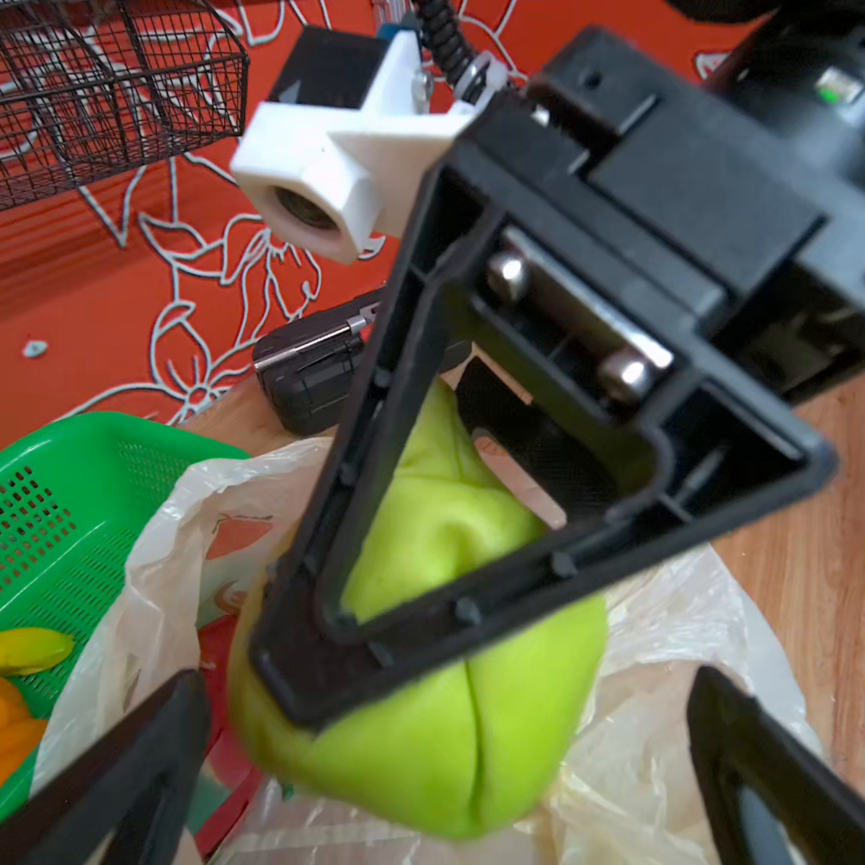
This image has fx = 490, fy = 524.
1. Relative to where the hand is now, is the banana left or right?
left
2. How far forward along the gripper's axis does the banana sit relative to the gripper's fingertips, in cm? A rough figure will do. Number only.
18
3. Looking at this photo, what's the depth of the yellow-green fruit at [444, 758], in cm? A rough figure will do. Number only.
8
